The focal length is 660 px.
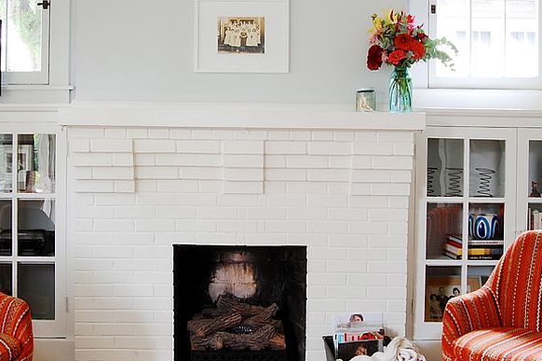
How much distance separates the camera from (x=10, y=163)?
339 cm

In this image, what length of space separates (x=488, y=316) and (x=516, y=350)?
1.08 feet

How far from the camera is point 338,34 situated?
345 centimetres

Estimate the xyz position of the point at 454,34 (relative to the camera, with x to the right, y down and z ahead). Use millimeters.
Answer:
(1079, -856, 3912)

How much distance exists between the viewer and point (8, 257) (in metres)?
3.43

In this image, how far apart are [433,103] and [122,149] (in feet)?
6.06

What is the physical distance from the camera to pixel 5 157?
3394mm

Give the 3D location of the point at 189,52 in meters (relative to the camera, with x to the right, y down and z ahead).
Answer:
(-0.43, -0.67, 3.40)

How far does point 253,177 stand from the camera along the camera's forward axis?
3335 mm

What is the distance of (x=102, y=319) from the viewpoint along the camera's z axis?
3391 mm

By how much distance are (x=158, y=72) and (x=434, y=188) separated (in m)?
1.60

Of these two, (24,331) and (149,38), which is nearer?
(24,331)

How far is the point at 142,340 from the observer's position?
3.41 m

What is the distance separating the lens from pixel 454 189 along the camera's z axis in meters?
3.60

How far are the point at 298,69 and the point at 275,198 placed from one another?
683 mm

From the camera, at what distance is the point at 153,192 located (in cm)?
335

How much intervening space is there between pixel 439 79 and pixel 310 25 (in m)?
0.95

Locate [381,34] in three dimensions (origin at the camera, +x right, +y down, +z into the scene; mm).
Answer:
(546, -727, 3285)

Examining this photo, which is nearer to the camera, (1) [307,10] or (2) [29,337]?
(2) [29,337]

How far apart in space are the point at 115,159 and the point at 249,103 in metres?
0.75

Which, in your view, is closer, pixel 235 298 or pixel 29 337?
pixel 29 337
